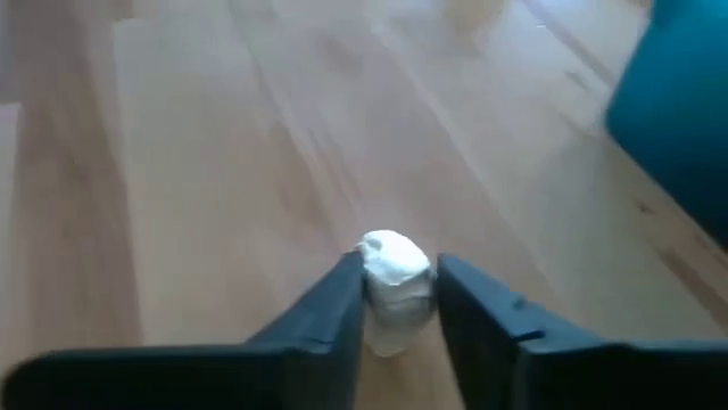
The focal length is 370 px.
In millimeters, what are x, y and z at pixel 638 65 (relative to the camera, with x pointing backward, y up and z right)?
(-138, 53, 101)

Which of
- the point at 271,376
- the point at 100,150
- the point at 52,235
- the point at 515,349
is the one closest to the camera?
the point at 271,376

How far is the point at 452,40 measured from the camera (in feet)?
0.647

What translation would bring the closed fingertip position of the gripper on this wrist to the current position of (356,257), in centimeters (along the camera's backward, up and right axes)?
(1.0, 0.5, -1.4)

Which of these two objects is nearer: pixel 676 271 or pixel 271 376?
pixel 271 376

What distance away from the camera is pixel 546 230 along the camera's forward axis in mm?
140

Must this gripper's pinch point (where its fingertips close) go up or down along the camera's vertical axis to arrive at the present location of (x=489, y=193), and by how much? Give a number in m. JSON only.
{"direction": "up", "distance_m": 0.024}

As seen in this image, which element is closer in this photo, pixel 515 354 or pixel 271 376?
pixel 271 376

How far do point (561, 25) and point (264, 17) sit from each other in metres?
0.166

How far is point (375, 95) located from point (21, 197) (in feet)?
0.511

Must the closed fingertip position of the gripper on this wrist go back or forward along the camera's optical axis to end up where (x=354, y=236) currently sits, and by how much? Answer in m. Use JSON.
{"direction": "forward", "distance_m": 0.030}

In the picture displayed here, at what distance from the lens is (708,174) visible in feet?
0.419

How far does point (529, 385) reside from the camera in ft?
0.187

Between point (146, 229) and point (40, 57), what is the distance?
13.4 cm

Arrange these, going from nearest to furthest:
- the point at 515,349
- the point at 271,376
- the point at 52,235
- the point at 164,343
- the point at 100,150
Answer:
the point at 271,376, the point at 515,349, the point at 164,343, the point at 52,235, the point at 100,150

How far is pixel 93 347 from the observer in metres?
0.119

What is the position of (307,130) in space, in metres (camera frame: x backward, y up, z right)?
(-0.166, 0.034, -0.028)

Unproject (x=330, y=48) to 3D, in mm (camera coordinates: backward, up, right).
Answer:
(-194, 83, -21)

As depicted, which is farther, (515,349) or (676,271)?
(676,271)

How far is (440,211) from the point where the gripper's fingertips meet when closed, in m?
0.042

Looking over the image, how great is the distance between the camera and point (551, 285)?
0.424 feet

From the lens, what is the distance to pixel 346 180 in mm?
152

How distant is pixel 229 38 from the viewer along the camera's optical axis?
7.86 inches

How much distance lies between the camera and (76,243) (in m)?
0.139

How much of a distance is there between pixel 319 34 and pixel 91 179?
5.11 inches

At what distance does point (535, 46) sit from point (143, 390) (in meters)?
0.219

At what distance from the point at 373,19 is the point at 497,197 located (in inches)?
4.99
